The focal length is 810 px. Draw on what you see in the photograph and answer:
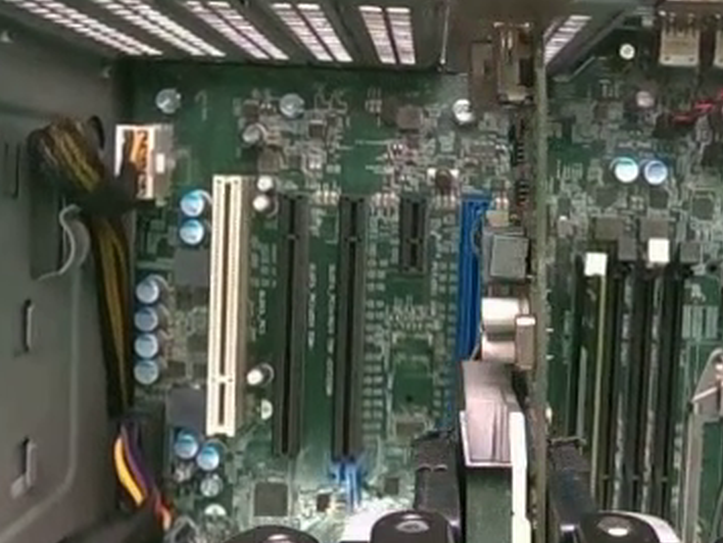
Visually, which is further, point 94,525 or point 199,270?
point 199,270

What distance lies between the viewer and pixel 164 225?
0.28 meters

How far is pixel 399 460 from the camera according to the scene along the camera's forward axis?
284 millimetres

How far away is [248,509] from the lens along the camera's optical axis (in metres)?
0.29

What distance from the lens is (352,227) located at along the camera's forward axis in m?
0.27

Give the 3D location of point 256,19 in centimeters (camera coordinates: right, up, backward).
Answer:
(-2.6, 6.2, -19.7)

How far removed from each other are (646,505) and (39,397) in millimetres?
198

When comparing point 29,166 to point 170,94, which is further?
point 170,94

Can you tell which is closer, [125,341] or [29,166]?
[29,166]

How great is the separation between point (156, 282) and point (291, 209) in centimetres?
5.2

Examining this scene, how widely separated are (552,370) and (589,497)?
156 millimetres

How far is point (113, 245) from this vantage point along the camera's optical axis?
0.868ft

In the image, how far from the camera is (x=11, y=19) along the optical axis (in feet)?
0.68

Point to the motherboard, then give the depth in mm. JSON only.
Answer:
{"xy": [389, 335], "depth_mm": 279}

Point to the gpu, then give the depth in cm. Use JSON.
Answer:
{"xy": [493, 535], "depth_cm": 12.9}

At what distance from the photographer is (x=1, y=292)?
217mm

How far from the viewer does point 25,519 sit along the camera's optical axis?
237mm

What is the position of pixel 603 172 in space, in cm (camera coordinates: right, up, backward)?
(8.3, 3.4, -26.7)

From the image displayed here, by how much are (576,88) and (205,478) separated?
7.29 inches
